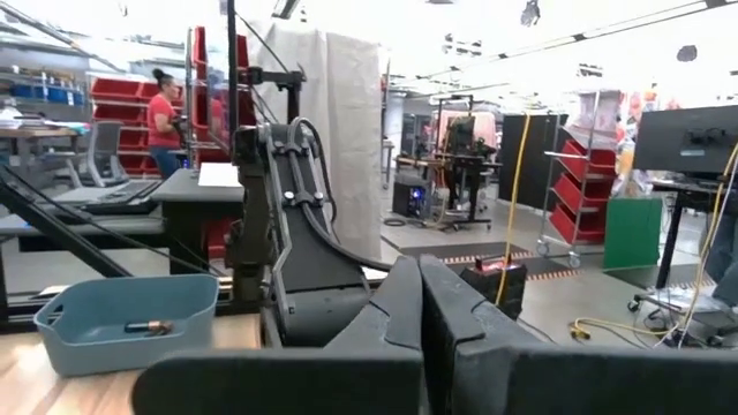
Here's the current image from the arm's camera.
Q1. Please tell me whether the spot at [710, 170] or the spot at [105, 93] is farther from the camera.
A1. Of the spot at [710, 170] and the spot at [105, 93], the more remote from the camera is the spot at [105, 93].

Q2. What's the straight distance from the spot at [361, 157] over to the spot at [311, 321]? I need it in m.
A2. The straight-line distance between the spot at [361, 157] and the spot at [311, 321] is 2.33m.

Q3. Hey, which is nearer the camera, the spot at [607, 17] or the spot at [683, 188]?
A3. The nearer to the camera, of the spot at [607, 17] and the spot at [683, 188], is the spot at [683, 188].

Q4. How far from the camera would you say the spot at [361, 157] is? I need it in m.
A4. From the viewpoint of this photo, the spot at [361, 157] is 2.53m away.

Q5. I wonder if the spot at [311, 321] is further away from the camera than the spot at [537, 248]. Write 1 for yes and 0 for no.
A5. 0

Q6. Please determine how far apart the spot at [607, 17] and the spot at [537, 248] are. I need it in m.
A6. The distance from the spot at [607, 17] to the spot at [537, 248] is 2.61m.

